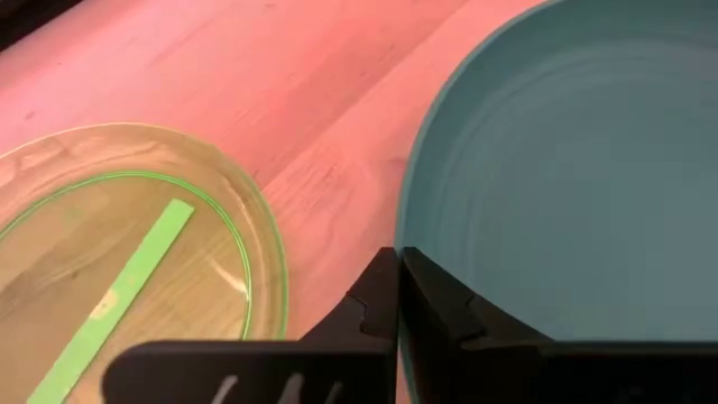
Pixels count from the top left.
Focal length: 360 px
Camera-to-pixel [486, 167] range?
[A] 24.2 centimeters
[B] 37.6 centimeters
[C] 15.6 centimeters
[D] 58.4 centimeters
[C]

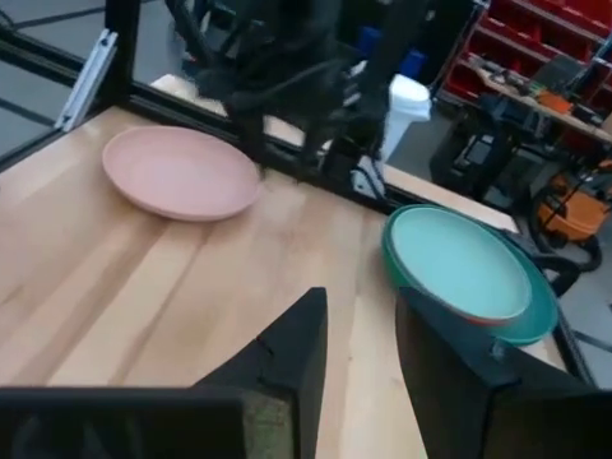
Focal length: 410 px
Camera-to-pixel [237, 202] range?
[A] 331.1 centimeters
[B] 55.6 centimeters
[C] 182.6 centimeters
[D] 100.7 centimeters
[B]

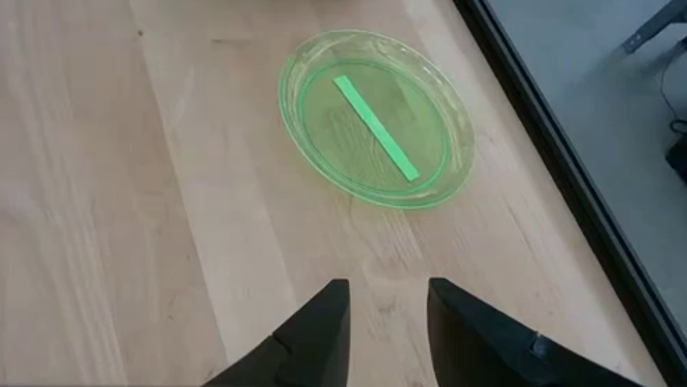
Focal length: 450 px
Camera-to-pixel [64, 192] range?
[A] 34.5 centimeters
[B] 24.0 centimeters
[C] 49.7 centimeters
[D] 16.6 centimeters
[B]

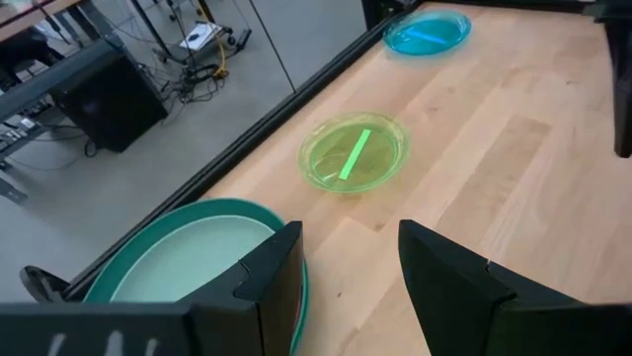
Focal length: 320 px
Camera-to-pixel [172, 247] range?
[A] 66.2 centimeters
[B] 39.1 centimeters
[C] 23.1 centimeters
[B]

